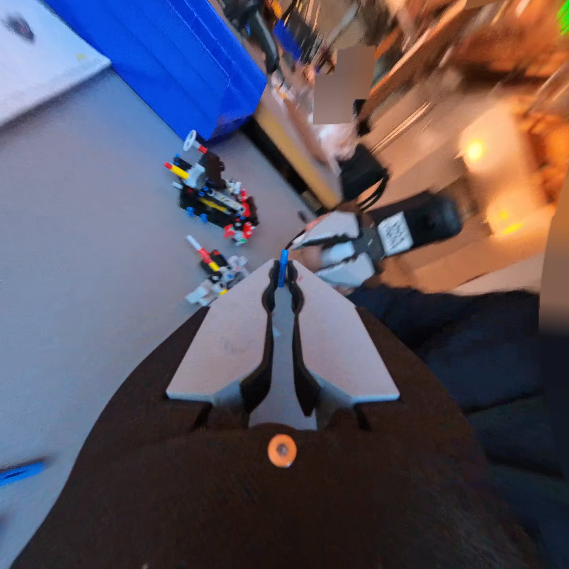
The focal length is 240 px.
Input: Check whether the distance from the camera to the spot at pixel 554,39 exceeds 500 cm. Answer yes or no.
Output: No
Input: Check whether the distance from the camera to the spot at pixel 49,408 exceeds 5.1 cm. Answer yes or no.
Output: Yes
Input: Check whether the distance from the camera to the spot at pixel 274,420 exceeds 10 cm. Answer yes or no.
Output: Yes
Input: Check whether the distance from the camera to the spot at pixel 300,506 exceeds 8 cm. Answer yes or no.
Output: No
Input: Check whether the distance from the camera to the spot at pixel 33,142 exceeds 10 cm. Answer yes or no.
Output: Yes
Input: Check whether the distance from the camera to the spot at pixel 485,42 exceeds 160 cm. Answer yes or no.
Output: Yes
